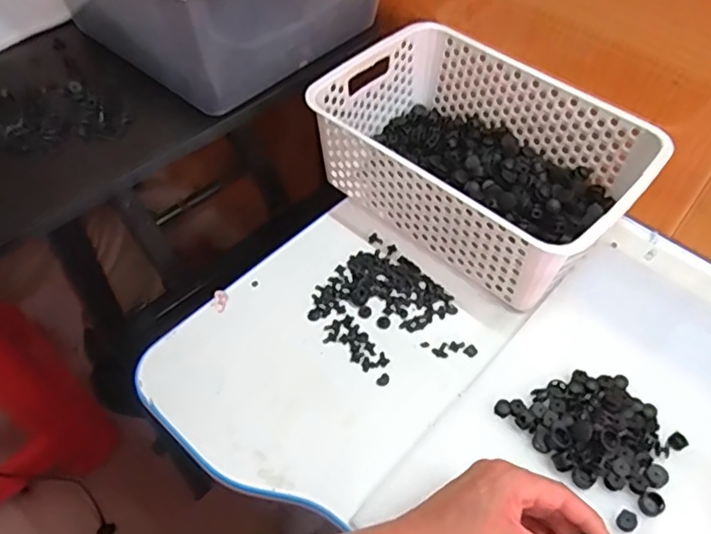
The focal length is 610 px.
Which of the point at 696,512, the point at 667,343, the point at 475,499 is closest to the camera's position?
the point at 475,499

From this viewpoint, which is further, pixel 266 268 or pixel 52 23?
pixel 52 23

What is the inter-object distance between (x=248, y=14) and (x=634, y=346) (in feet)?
1.473

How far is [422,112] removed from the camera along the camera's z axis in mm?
747

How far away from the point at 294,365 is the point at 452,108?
1.227ft

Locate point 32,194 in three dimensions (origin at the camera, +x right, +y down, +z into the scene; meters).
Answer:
(-0.281, -0.063, 0.529)

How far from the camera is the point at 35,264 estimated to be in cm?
81.5

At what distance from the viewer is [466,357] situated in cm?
55.0

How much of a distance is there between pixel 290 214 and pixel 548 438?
1.536 ft

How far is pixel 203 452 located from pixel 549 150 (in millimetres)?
470

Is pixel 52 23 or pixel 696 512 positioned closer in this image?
pixel 696 512

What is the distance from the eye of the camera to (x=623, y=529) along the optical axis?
0.451 metres

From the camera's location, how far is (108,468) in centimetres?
107.8

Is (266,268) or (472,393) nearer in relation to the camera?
(472,393)

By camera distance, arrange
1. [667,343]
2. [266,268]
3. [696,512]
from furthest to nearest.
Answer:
[266,268] > [667,343] > [696,512]

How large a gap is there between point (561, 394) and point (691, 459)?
0.107 m

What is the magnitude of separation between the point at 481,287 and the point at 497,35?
35.7 cm

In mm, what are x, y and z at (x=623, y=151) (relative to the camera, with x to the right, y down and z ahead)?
(269, -117, 611)

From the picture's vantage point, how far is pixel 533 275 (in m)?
0.531

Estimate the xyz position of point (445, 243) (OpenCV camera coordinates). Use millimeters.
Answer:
(88, -23, 594)

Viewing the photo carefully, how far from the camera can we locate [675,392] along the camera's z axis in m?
0.515

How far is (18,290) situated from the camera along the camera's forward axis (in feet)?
2.708

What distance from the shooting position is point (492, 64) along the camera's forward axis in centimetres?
66.6
